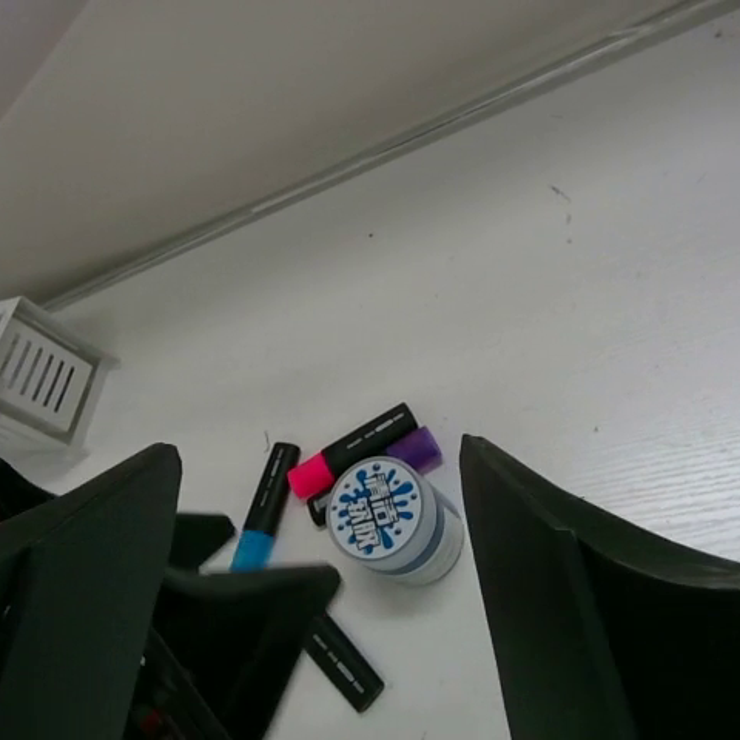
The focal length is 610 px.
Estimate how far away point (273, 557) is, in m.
0.453
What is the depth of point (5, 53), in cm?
53.5
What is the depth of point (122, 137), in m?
0.607
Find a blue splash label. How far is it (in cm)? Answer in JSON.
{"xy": [376, 501], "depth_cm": 35.6}
